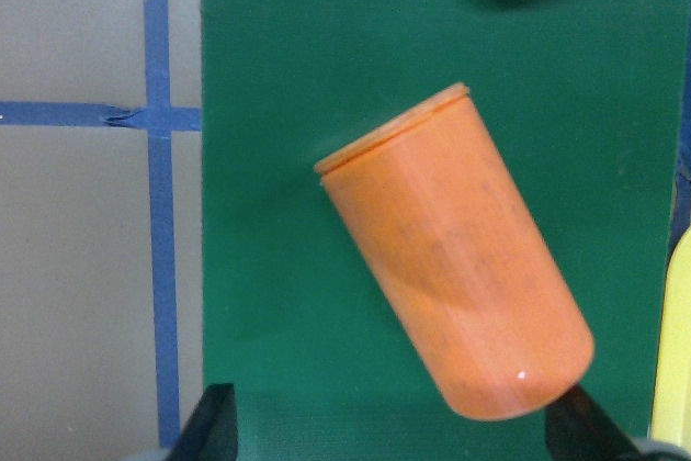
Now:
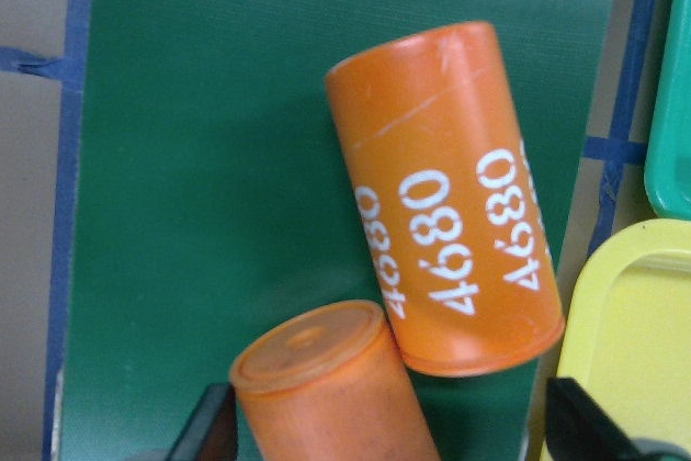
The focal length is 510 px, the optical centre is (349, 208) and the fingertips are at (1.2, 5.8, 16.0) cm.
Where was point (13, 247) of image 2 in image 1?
[116, 291]
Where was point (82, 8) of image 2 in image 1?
[160, 58]
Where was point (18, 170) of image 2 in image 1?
[114, 219]
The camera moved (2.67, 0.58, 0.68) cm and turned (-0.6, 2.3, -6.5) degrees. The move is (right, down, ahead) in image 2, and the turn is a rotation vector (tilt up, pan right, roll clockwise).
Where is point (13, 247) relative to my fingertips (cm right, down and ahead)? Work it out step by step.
Match in image 1: (116, 291)
Lens distortion: small
Without the rotation = (116, 291) rotated by (0.6, -2.3, 6.5) degrees = (83, 259)
Shift in x = 83 - 13 = 70 px
Pixels from centre = 83 - 349 = -266 px
Depth = (focal length * move right - pixels from centre * move ahead) / shift = (510 * 2.67 - (-266) * 0.68) / 70 = (1361.7 - (-180.88)) / 70 = 1542.58 / 70 = 22.0 cm
Right of the camera = (x - centre x) * depth / focal length = (13 - 349) * 22.0 / 510 = -14.5 cm
Down from the camera = (y - centre y) * depth / focal length = (247 - 208) * 22.0 / 510 = 1.7 cm
From the fingertips = (right, down, depth) - fingertips = (-14.5, 1.7, 22.0) - (1.2, 5.8, 16.0) = (-15.7, -4.1, 6.0) cm
Between the fingers? no
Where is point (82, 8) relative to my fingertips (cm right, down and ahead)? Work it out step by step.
Match in image 1: (160, 58)
Lens distortion: small
Without the rotation = (160, 58) rotated by (0.6, -2.3, 6.5) degrees = (155, 28)
Shift in x = 155 - 82 = 73 px
Pixels from centre = 155 - 349 = -194 px
Depth = (focal length * move right - pixels from centre * move ahead) / shift = (510 * 2.67 - (-194) * 0.68) / 73 = (1361.7 - (-131.92)) / 73 = 1493.62 / 73 = 20.5 cm
Right of the camera = (x - centre x) * depth / focal length = (82 - 349) * 20.5 / 510 = -10.7 cm
Down from the camera = (y - centre y) * depth / focal length = (8 - 208) * 20.5 / 510 = -8.0 cm
From the fingertips = (right, down, depth) - fingertips = (-10.7, -8.0, 20.5) - (1.2, 5.8, 16.0) = (-11.9, -13.8, 4.5) cm
Between the fingers? no
